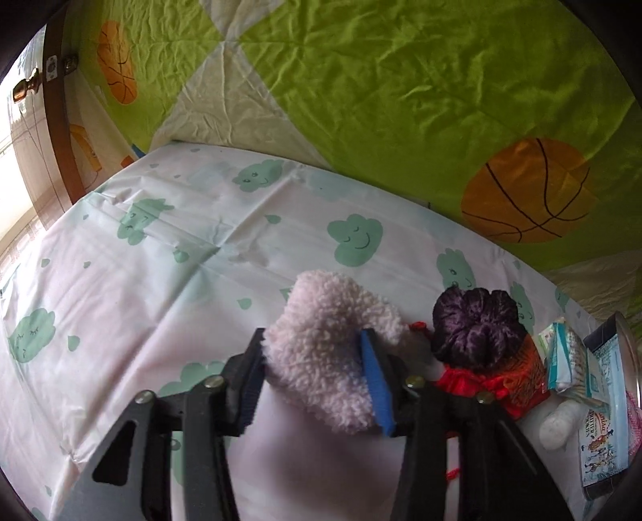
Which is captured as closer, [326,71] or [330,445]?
[330,445]

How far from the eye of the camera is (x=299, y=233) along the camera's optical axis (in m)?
0.18

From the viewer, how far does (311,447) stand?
0.311 feet

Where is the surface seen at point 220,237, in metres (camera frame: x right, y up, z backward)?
(-0.068, 0.027, -0.169)

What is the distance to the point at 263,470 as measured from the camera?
0.275ft

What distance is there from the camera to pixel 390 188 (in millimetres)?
229

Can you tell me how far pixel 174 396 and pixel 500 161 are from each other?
26.0 cm

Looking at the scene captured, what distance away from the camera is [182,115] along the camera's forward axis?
0.23m

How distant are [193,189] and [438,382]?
24.4 centimetres

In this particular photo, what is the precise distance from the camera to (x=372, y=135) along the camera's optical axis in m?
0.18

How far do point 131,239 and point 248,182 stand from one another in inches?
4.81

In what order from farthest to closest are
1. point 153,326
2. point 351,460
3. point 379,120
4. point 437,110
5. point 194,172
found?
point 194,172
point 379,120
point 437,110
point 153,326
point 351,460

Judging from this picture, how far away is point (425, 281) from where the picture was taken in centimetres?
17.6

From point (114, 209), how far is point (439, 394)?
0.901ft

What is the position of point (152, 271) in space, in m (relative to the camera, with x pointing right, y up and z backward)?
(-0.108, 0.002, -0.139)

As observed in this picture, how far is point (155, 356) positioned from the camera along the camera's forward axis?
4.20 inches

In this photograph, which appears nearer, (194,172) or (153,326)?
(153,326)

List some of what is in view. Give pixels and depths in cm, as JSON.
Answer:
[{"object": "fluffy pale-pink fleece pouch", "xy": [327, 356], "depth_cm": 9.9}, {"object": "cloud-print sheet", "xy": [161, 256], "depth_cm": 14.8}, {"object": "dark purple velvet scrunchie", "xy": [477, 327], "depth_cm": 11.0}]
